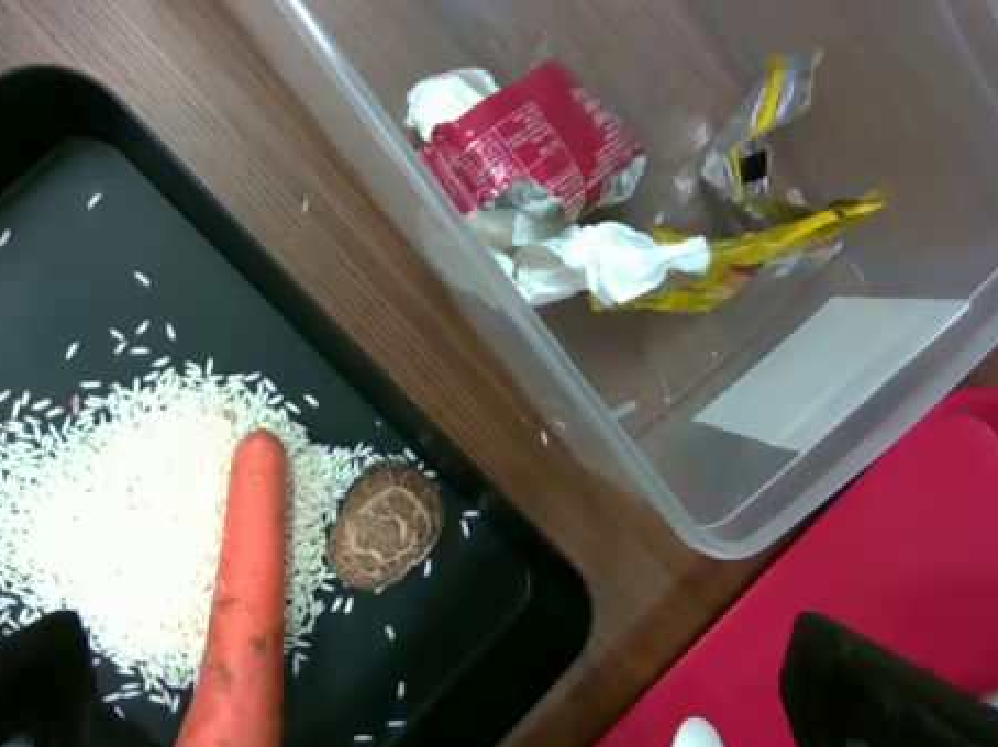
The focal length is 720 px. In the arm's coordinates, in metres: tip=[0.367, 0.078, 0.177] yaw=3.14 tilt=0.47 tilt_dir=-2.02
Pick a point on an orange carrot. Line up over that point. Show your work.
Orange carrot: pixel (229, 737)
Spot straight below the gripper: (337, 466)
Error right in the image ≈ -0.038 m
Error up in the image ≈ -0.087 m
Image right, in the arm's axes = (cos(yaw), sin(yaw)) = (cos(3.14), sin(3.14)) = (-1.000, 0.002)
Image up, in the arm's axes = (-sin(yaw), cos(yaw)) = (-0.002, -1.000)
Move = error right * image right + error up * image up = -0.038 * (-1.000, 0.002) + (-0.087) * (-0.002, -1.000) = (0.038, 0.087) m
Target = tip + move = (0.367, 0.078) + (0.038, 0.087) = (0.405, 0.165) m
Distance to move = sqrt(0.038^2 + 0.087^2) = 0.095 m
Lined up already (within 0.02 m)? 0.095 >= 0.02, so no
